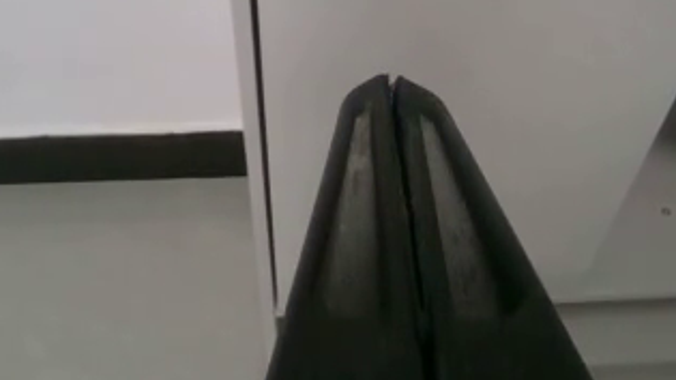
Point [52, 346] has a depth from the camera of 0.57 m.
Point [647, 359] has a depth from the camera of 0.59 m.
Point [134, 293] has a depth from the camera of 0.59 m.
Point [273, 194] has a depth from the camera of 0.36 m.
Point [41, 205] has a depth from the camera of 0.63 m.
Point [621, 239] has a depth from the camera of 0.52 m.
